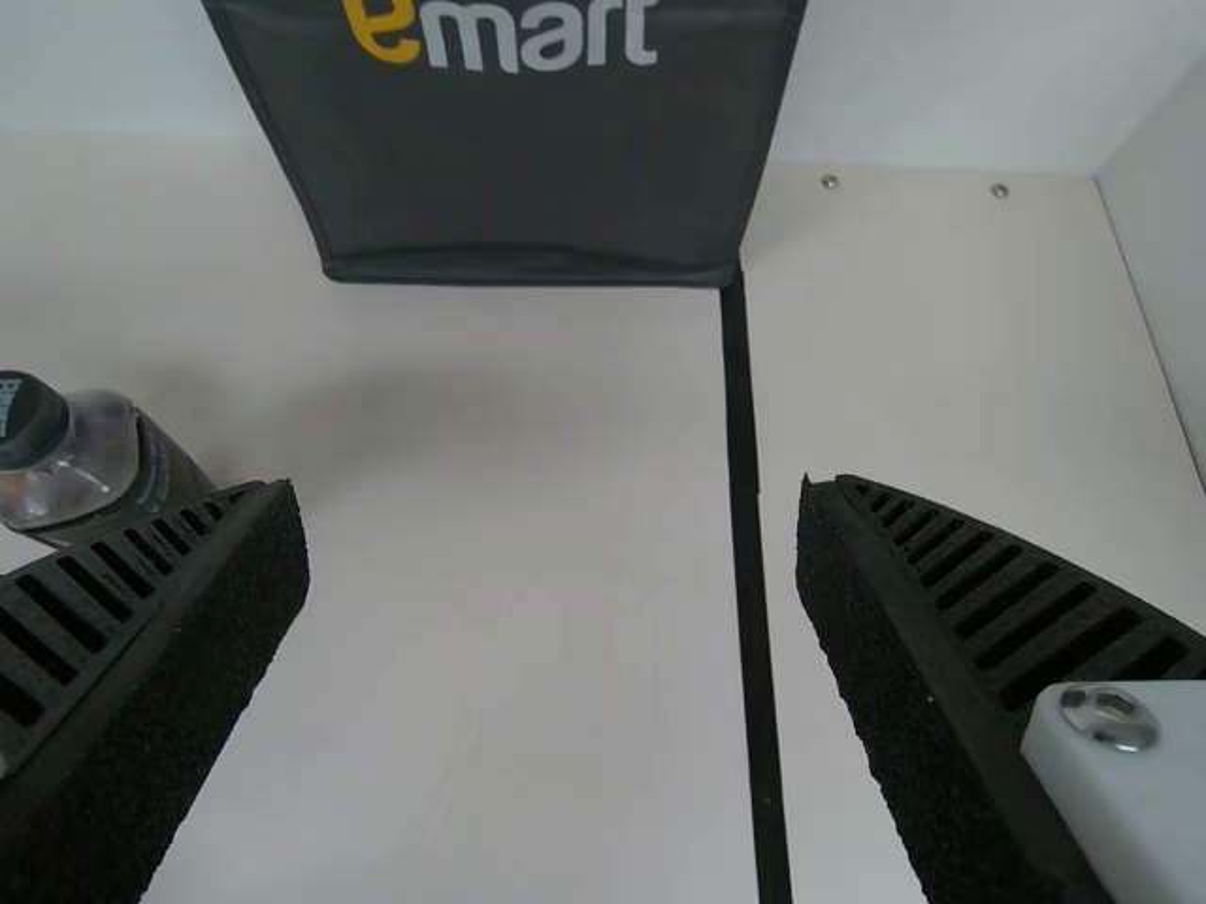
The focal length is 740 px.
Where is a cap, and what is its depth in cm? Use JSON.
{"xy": [34, 415], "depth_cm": 30.0}
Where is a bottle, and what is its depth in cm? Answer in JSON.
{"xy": [89, 462], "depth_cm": 32.8}
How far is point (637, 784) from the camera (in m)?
0.399
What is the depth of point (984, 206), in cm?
59.0
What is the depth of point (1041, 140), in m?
0.577
